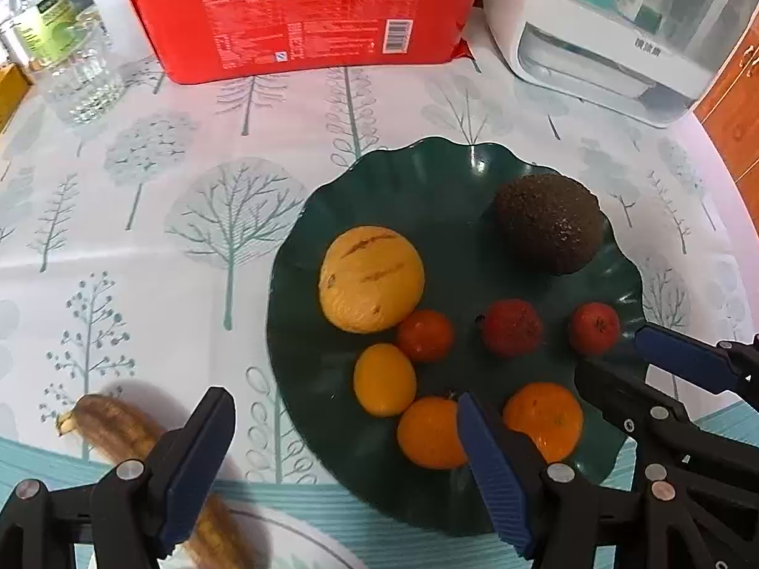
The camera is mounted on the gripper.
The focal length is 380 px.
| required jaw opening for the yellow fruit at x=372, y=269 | 52mm. |
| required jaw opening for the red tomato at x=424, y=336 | 28mm. |
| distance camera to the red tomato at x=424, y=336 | 189mm. |
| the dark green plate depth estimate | 243mm. |
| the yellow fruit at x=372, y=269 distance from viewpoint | 175mm. |
